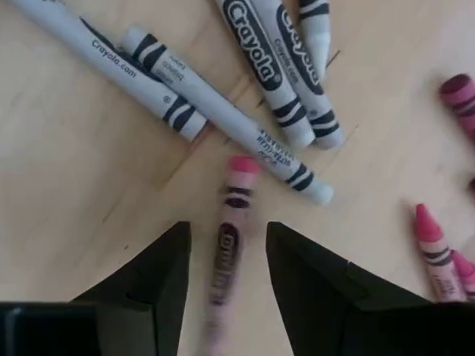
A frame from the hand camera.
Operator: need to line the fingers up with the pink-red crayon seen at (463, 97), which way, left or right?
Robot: Right
